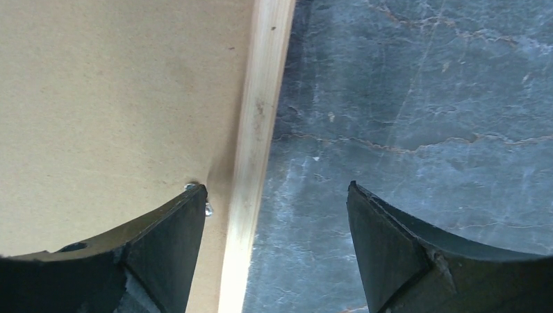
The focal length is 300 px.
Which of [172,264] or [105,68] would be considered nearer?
[172,264]

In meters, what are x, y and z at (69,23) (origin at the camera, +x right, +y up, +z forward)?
(-0.089, 0.057, 0.129)

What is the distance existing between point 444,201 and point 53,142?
0.21 m

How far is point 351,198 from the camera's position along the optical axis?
138 mm

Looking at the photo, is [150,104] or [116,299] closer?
[116,299]

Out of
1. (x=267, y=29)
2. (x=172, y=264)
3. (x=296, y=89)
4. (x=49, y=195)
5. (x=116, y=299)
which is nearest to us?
(x=116, y=299)

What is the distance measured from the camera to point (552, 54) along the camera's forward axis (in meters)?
0.14

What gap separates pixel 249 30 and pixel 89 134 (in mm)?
95

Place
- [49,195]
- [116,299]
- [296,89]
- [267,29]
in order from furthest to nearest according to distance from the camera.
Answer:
[49,195], [296,89], [267,29], [116,299]

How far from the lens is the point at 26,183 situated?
0.545 ft

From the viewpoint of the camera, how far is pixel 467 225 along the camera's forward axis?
179mm

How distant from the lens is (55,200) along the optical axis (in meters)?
0.17

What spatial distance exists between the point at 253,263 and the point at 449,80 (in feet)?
0.51

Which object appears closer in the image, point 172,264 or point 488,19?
point 172,264

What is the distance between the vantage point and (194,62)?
0.13 m

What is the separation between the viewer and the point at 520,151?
157mm

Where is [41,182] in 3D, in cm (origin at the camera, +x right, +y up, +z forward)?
(-12.9, -1.4, 16.5)

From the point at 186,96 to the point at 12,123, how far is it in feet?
0.30

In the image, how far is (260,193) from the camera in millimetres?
165

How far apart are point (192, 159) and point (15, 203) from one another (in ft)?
0.36

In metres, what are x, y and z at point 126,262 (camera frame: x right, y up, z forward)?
(-0.036, -0.025, 0.071)

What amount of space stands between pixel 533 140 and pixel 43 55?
24.3cm

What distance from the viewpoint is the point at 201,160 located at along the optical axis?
0.16 metres
